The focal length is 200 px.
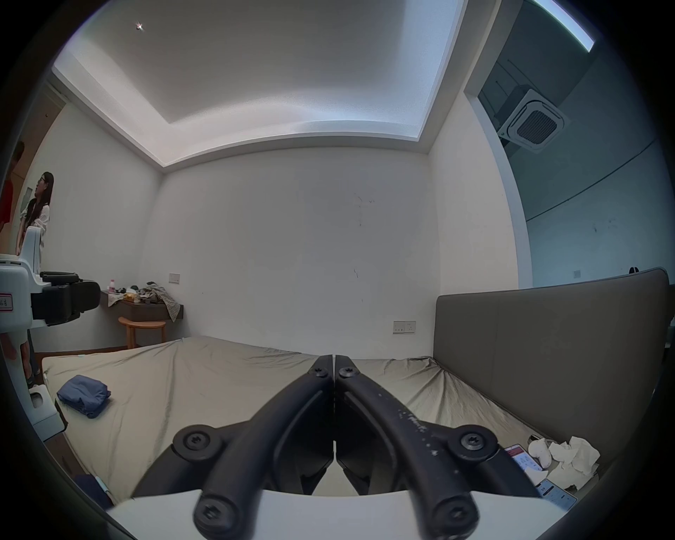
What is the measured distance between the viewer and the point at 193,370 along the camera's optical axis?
788 mm

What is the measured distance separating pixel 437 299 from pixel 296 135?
1907mm

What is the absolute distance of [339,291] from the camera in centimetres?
151.2

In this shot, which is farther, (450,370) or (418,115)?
(418,115)

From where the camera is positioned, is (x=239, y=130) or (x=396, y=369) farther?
(x=239, y=130)

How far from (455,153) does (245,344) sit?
2.230 metres

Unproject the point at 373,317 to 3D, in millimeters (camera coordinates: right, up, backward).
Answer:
(272, -354, -1473)

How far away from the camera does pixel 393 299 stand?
148.5 cm

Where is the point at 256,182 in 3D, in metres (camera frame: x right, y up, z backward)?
(-0.770, 0.837, -1.686)

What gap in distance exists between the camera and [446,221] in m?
1.398

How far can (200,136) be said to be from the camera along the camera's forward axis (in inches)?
66.96

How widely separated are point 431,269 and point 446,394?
39.25 inches

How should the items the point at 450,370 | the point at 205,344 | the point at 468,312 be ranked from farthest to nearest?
1. the point at 205,344
2. the point at 450,370
3. the point at 468,312

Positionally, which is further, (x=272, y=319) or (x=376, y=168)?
(x=376, y=168)

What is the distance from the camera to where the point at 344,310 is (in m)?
1.490

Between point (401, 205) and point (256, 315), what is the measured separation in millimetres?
1517

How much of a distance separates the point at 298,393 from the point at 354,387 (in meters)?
0.023

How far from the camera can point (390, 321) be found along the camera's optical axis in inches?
57.55

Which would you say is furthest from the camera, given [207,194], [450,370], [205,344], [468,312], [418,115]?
[207,194]

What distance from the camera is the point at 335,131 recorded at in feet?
5.254

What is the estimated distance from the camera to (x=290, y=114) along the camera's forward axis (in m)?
1.616

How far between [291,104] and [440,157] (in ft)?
4.905

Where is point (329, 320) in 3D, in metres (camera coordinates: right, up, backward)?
(-0.062, -0.381, -1.485)
